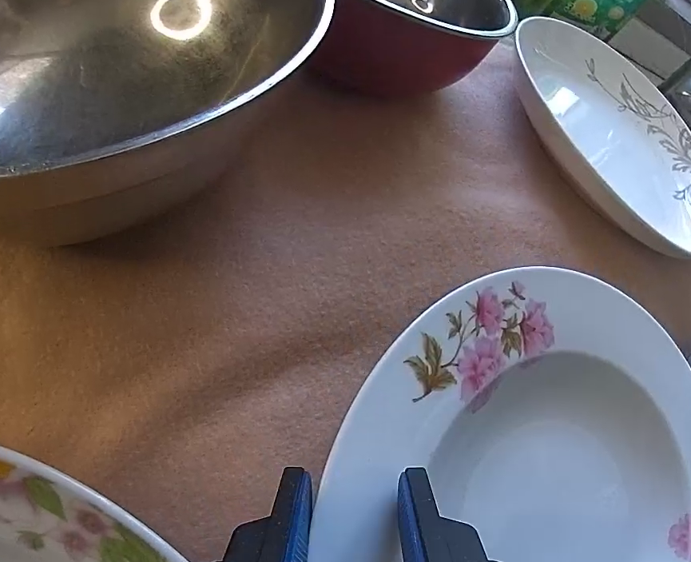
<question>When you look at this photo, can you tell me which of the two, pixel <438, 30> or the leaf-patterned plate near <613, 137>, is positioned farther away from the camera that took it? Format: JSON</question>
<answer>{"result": "leaf-patterned plate near <613, 137>"}</answer>
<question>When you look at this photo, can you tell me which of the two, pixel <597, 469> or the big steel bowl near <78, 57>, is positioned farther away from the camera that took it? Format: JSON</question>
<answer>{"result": "pixel <597, 469>"}</answer>
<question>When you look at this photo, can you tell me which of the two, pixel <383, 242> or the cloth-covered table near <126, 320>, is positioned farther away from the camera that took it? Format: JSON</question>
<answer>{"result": "pixel <383, 242>"}</answer>
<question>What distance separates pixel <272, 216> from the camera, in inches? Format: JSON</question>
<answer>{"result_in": 6.5}</answer>
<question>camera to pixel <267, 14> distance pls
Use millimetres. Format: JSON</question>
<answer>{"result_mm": 137}</answer>
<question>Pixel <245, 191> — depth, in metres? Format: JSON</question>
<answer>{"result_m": 0.167}</answer>
